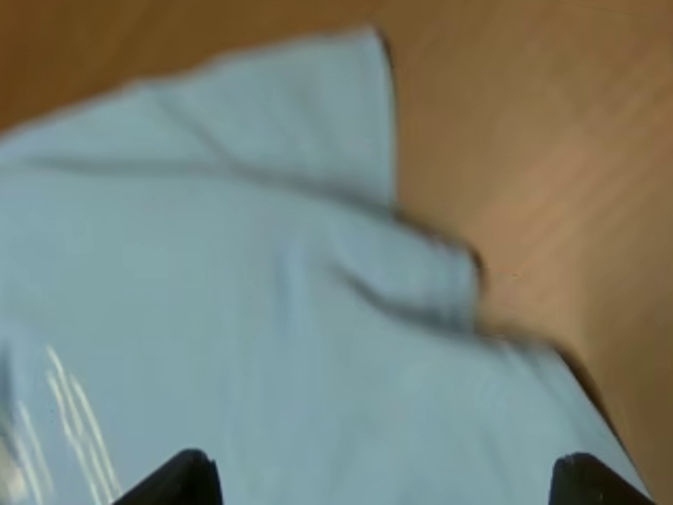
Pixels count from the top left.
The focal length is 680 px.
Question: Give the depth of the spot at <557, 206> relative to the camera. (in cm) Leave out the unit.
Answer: 25.9

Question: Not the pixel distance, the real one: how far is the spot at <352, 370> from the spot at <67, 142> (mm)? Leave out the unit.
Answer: 205

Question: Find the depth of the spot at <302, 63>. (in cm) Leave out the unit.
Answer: 31.1

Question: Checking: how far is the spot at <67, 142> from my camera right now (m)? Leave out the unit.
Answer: 0.376

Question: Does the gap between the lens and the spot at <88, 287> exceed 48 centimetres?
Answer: No

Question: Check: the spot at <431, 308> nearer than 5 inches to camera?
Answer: No

